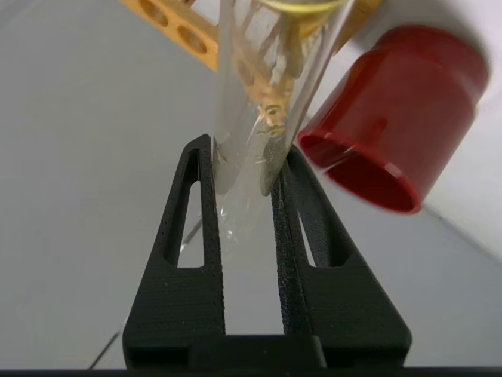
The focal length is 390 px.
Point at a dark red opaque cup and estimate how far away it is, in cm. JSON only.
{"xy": [384, 132], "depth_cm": 20.0}
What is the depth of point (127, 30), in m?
0.432
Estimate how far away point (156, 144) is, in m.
0.420
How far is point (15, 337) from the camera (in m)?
0.394
